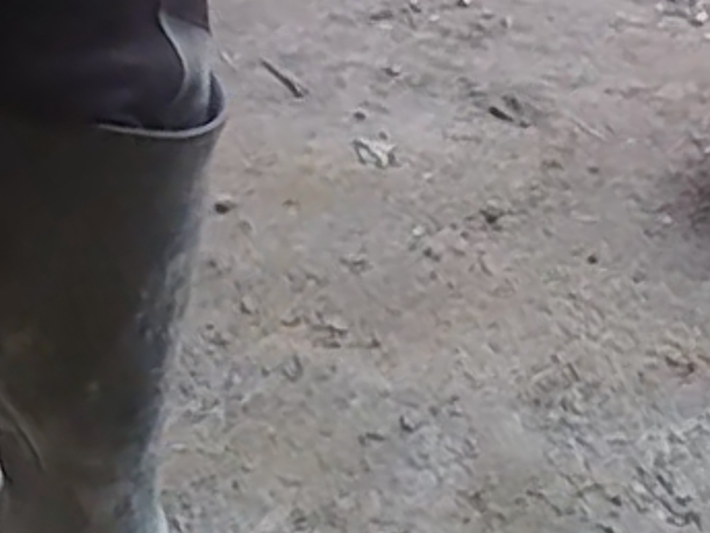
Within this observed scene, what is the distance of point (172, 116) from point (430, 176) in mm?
681

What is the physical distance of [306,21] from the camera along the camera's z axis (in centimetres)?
146.9

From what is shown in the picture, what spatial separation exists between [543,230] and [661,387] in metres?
0.219

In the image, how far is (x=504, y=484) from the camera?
0.804 m

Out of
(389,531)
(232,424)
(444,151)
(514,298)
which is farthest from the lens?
(444,151)

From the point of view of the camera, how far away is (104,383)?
20.68 inches

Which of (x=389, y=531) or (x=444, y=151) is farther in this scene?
(x=444, y=151)

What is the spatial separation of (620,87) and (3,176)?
0.969m

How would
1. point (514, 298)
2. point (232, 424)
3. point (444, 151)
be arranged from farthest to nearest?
point (444, 151) → point (514, 298) → point (232, 424)

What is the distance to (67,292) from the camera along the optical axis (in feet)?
1.686

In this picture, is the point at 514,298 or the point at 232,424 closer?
the point at 232,424

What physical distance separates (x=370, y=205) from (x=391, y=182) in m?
0.049

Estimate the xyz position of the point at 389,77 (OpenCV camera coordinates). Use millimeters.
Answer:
(40, -221, 1344)

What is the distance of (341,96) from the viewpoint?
1.299 m

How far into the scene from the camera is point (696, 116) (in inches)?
51.09

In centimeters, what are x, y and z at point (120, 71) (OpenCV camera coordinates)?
(-9.2, -7.7, 45.8)

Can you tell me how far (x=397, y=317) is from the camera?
961 millimetres

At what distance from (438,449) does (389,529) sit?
8.2 cm

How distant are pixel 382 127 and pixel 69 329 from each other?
73.9 centimetres

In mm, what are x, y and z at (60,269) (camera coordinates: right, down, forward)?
(-127, 1, 508)

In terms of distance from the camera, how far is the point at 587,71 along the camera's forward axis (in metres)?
1.385

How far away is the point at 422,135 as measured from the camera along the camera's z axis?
122.0 centimetres
